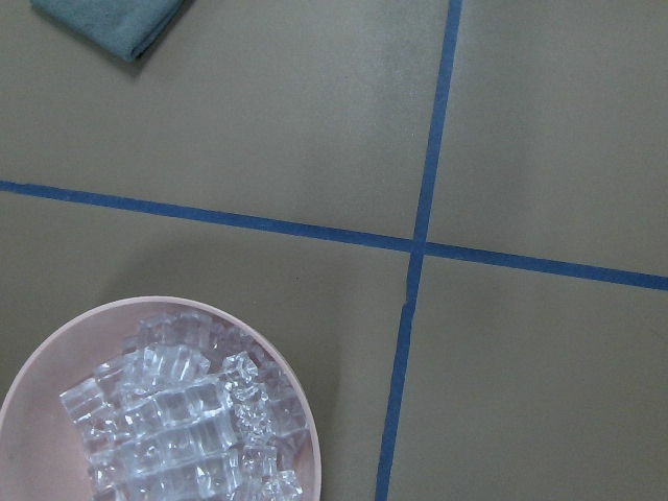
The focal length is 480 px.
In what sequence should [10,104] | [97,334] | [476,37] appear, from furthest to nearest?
[10,104] > [476,37] > [97,334]

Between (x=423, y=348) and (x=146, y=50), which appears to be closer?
(x=423, y=348)

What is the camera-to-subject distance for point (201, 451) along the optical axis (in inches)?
12.57

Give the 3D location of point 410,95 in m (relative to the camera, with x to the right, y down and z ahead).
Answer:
(0.060, -0.122, 0.382)

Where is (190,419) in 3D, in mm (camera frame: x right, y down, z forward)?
(-96, 113, 320)

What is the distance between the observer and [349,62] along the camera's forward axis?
38.8 cm

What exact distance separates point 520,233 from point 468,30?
6.51 inches

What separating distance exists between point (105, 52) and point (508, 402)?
43.1cm

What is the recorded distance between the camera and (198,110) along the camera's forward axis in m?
0.397

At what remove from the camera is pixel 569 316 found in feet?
1.182

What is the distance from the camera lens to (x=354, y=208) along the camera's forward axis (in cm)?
38.0

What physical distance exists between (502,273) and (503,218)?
42 mm

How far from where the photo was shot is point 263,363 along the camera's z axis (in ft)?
1.070

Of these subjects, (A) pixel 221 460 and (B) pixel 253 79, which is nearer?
(A) pixel 221 460

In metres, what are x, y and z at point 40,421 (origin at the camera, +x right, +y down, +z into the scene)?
(-0.196, 0.115, 0.320)

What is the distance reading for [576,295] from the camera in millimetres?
361

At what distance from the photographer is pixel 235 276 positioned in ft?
1.262

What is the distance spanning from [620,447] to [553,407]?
0.054 m

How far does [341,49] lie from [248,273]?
0.196m

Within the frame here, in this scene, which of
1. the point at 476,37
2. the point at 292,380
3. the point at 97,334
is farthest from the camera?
the point at 476,37

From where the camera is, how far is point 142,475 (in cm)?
32.1

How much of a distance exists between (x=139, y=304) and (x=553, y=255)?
0.294 metres
